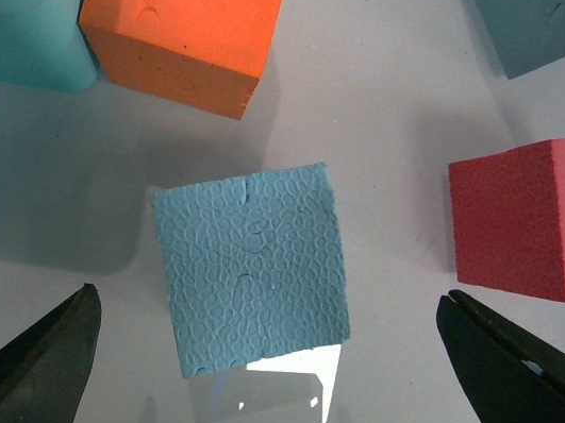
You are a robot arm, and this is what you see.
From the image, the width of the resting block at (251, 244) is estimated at 0.055m.
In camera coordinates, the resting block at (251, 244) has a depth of 0.130m.
